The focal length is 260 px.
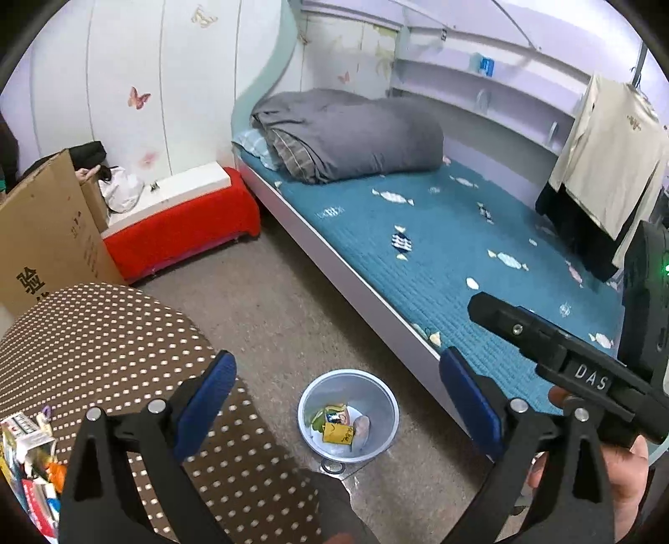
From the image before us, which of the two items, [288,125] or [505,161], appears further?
[505,161]

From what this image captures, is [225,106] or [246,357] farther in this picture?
[225,106]

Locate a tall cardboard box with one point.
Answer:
(46,234)

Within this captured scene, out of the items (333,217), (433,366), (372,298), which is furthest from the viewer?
(333,217)

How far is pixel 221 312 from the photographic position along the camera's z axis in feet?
3.385

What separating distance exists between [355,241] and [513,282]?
529 millimetres

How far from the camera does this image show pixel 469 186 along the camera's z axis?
1.163m

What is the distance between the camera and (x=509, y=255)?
0.785 m

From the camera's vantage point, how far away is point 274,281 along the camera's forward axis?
1.179 meters

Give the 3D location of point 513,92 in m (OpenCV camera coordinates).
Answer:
(0.948, -1.002, 0.843)

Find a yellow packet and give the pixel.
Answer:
[338, 433]

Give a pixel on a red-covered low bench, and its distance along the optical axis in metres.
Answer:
[184, 234], 1.052 metres

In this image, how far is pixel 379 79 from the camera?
1397 mm

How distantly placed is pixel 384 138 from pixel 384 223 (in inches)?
17.64

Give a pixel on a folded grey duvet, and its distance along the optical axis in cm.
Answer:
[351, 134], 91.4 cm

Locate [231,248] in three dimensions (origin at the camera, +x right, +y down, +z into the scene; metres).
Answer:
(-0.567, -0.168, 1.309)

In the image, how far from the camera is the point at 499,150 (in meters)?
1.139

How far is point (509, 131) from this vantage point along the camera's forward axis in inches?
39.92

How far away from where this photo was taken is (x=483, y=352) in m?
0.506

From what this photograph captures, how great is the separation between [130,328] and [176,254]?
1.079 meters

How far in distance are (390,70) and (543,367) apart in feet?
6.678

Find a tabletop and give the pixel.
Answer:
(96,335)

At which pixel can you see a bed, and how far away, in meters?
(460, 251), 0.763 meters
